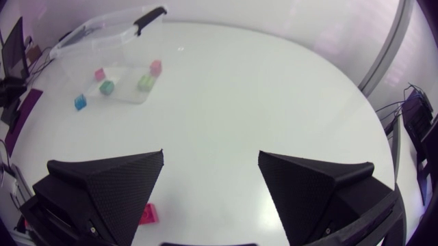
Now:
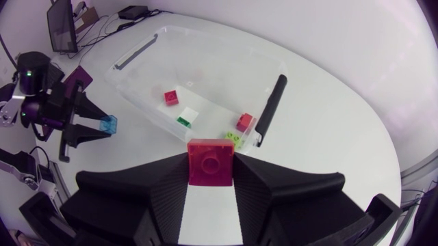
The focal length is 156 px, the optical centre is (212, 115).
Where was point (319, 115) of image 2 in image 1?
[229, 53]
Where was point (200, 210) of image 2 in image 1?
[126, 145]
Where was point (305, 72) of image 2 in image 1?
[213, 32]
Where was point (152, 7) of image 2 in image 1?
[86, 28]
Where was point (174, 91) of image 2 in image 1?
[101, 69]
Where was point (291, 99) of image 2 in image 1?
[200, 49]
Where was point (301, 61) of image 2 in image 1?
[209, 27]
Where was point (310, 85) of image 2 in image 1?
[218, 38]
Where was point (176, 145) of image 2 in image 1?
[104, 103]
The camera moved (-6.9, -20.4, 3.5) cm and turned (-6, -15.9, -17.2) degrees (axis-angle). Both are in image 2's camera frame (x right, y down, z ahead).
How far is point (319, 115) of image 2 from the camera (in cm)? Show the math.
Match in image 1: (229, 53)
Lens distortion: too large to triangulate
Depth by eye ~ 37.9 cm
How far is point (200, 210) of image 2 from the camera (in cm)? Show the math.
Match in image 1: (126, 145)
Lens distortion: too large to triangulate
Depth by eye ~ 27.2 cm
